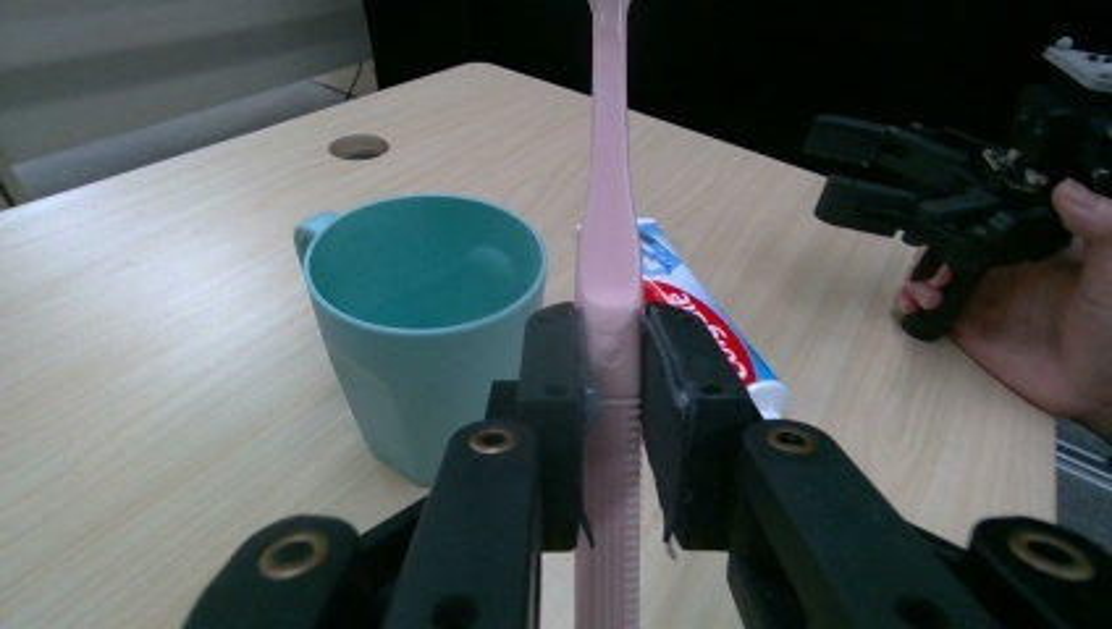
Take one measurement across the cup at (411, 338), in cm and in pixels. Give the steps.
Real size ≈ 7.5 cm
Opposite edges: (331, 361), (538, 302)
Size in pixels = √((538 − 331)² + (361 − 302)²) = 215 px
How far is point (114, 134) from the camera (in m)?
1.261
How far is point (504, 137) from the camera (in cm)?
52.2
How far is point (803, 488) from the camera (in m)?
0.061
